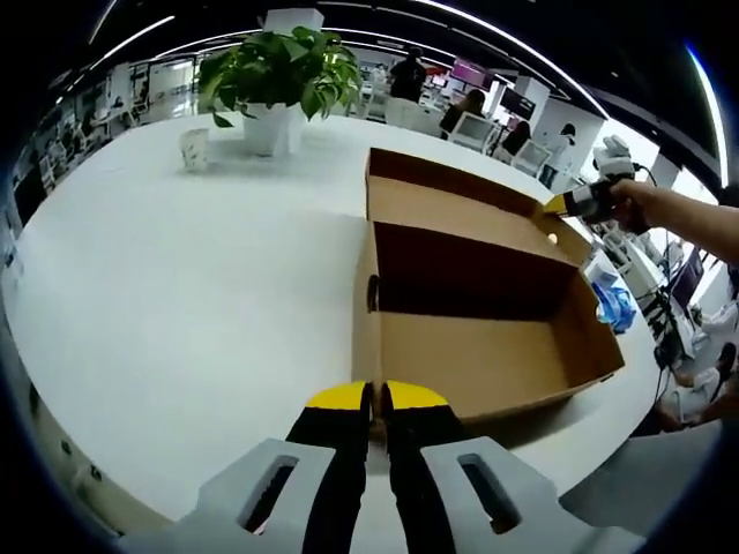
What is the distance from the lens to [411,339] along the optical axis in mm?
218

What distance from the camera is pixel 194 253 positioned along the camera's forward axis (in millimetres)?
240

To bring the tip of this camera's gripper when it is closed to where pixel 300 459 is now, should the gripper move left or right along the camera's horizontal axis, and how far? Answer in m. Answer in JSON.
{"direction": "left", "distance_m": 0.020}

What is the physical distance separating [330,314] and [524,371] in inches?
8.55

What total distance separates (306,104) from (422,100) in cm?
342.1

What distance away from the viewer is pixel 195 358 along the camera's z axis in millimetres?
165

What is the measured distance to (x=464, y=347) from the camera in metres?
0.223

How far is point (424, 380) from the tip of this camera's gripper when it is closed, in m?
0.088

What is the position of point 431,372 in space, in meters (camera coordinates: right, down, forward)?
(0.046, 0.086, 0.198)

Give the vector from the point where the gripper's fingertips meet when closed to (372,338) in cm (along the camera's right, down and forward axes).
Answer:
(-0.1, -1.7, 0.2)

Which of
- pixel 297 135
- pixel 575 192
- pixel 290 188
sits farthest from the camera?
pixel 297 135

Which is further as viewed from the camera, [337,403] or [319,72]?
[319,72]

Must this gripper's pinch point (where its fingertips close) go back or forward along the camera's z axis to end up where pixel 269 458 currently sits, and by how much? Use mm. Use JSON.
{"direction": "back", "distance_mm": 74}

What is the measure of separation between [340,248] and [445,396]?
20.9cm

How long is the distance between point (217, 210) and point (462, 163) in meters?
0.736

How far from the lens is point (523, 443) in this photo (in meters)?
0.170

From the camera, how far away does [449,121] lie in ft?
7.178

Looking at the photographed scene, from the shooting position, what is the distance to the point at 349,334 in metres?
0.224

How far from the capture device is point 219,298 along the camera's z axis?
0.212 meters

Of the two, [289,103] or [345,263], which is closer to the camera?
[345,263]

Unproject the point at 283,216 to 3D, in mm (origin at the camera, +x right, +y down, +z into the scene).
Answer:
(-135, -83, 323)

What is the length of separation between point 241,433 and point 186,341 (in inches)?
4.01

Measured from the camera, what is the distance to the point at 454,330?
23.5 cm

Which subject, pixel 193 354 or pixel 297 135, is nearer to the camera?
pixel 193 354

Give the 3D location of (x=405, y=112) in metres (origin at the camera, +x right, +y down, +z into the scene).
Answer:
(0.320, -1.873, 2.365)

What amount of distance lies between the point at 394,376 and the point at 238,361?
13.6 cm

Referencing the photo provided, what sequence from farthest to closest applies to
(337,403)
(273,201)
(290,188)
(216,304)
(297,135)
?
(297,135) > (290,188) > (273,201) > (216,304) > (337,403)
